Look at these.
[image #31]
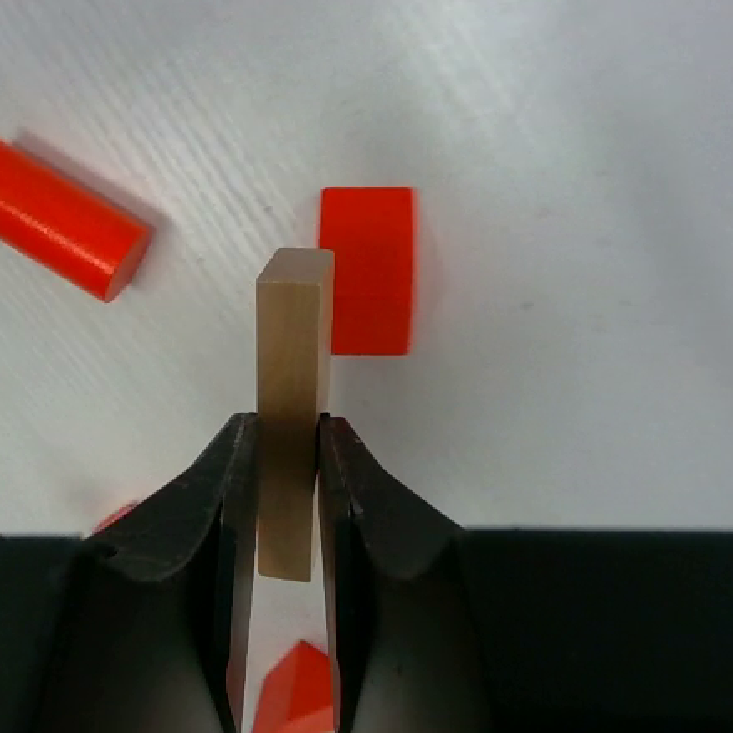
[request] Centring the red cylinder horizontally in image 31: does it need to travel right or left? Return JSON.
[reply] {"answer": "right"}
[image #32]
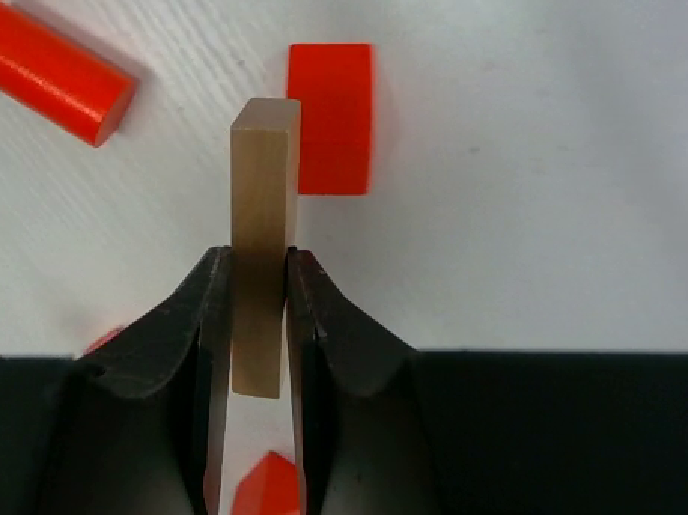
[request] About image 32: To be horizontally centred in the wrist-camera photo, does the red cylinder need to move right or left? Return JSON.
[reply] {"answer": "right"}
